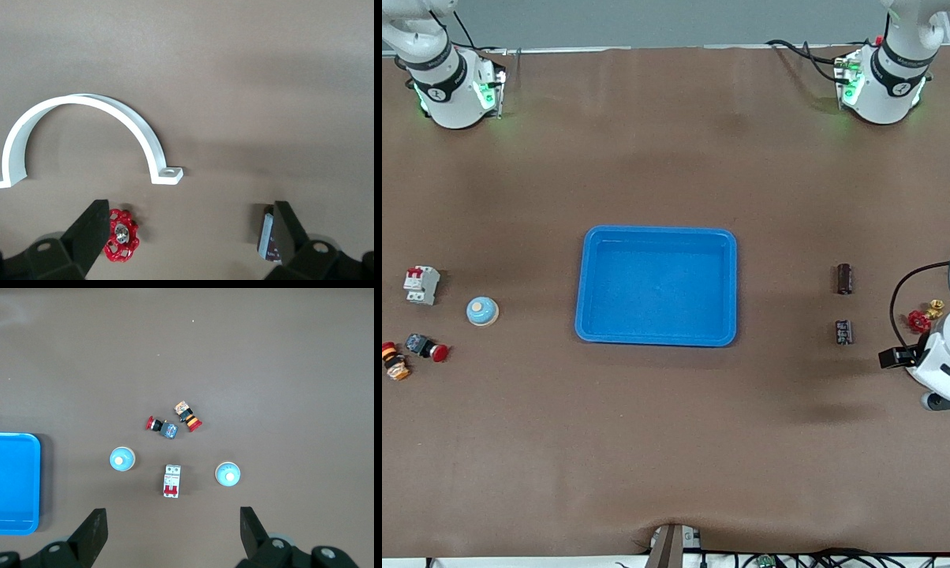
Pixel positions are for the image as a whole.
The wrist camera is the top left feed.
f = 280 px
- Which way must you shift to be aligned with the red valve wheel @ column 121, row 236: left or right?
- Left
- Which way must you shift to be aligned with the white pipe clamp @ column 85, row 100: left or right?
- Left
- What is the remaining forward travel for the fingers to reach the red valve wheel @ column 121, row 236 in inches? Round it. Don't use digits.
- Four inches
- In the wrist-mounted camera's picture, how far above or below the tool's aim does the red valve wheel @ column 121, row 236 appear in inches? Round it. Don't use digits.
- Three inches down
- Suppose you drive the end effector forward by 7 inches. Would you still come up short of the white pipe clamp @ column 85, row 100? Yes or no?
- No
